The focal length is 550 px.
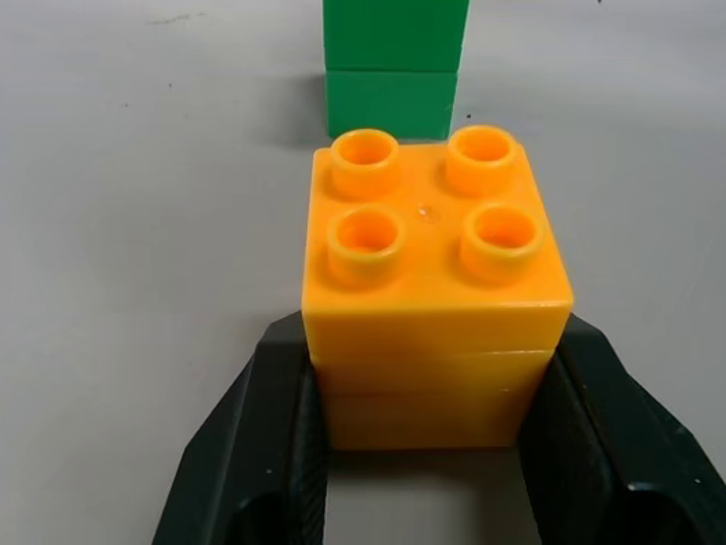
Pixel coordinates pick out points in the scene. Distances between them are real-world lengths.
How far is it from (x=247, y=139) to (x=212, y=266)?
0.04m

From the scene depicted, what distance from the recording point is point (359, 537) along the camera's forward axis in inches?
3.05

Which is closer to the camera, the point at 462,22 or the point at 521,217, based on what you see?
the point at 521,217

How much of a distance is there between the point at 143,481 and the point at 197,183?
0.236 feet

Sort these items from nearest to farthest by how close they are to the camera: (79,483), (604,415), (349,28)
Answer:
1. (604,415)
2. (79,483)
3. (349,28)

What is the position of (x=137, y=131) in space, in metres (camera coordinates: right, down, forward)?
(-0.060, -0.037, 0.146)

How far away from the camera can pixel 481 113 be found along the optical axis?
14.8 cm

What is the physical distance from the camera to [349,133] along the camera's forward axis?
0.273 ft

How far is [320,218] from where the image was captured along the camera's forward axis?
0.08 metres

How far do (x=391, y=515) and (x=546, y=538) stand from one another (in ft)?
0.08

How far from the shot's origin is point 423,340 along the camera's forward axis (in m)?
0.07

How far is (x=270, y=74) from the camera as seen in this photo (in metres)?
0.16

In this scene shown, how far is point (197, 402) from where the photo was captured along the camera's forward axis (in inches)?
3.62

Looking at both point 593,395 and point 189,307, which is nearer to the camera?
point 593,395

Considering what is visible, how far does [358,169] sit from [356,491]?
0.05 meters

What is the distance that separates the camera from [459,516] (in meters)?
0.08

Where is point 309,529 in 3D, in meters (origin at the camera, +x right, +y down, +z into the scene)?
(-0.007, 0.031, 0.066)

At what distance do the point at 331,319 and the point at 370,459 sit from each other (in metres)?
0.03

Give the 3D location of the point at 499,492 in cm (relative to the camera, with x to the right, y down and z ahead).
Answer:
(2.0, 3.3, 8.0)

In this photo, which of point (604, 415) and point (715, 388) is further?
point (715, 388)

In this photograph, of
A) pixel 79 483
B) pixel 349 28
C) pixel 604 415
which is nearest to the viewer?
pixel 604 415

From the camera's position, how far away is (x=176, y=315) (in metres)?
0.10

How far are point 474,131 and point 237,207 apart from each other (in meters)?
0.06
